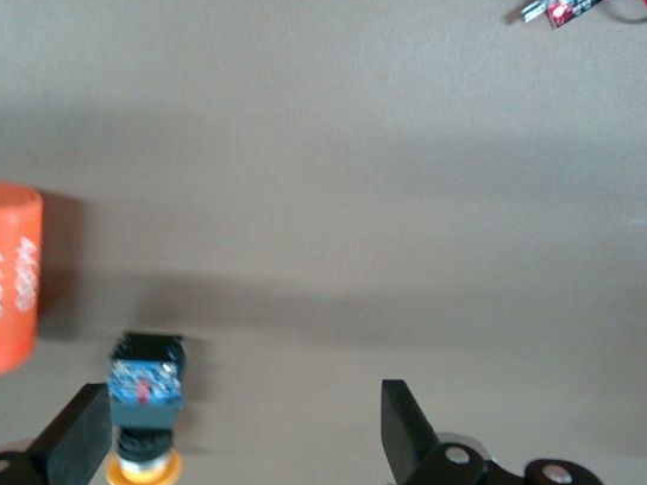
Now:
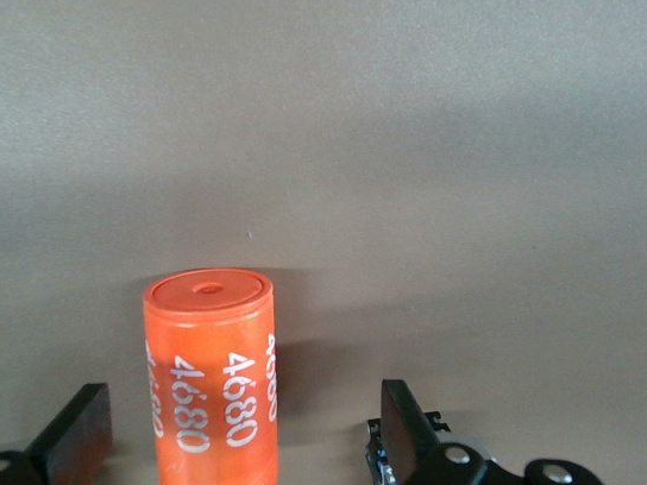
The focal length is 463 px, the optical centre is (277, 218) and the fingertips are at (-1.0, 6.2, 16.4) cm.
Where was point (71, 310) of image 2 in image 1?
out of view
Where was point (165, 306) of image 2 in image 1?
out of view
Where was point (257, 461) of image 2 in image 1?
out of view
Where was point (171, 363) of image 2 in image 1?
out of view
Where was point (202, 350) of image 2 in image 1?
out of view
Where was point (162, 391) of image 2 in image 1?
out of view
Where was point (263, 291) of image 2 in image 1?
[27, 203]
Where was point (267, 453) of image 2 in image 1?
[11, 334]
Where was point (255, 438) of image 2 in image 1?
out of view
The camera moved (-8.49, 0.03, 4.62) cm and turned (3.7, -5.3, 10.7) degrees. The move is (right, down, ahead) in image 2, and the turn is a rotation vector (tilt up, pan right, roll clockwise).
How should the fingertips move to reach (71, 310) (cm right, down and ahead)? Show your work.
Match in image 1: out of view, so can't triangulate
Depth by eye ~ 19.0 cm
Right of the camera = (x - centre x) * depth / focal length = (71 - 277) * 19.0 / 463 = -8.5 cm
Down from the camera = (y - centre y) * depth / focal length = (310 - 218) * 19.0 / 463 = 3.8 cm
From the fingertips = (right, down, depth) - fingertips = (-8.5, 3.8, 19.0) - (-1.0, 6.2, 16.4) = (-7.5, -2.4, 2.6) cm
Is that point where the fingertips would close? no
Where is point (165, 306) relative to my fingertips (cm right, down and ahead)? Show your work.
Match in image 1: out of view, so can't triangulate
Depth by eye ~ 15.5 cm
Right of the camera = (x - centre x) * depth / focal length = (165 - 277) * 15.5 / 463 = -3.7 cm
Down from the camera = (y - centre y) * depth / focal length = (306 - 218) * 15.5 / 463 = 2.9 cm
From the fingertips = (right, down, depth) - fingertips = (-3.7, 2.9, 15.5) - (-1.0, 6.2, 16.4) = (-2.7, -3.3, -0.9) cm
Is that point where the fingertips would close? no
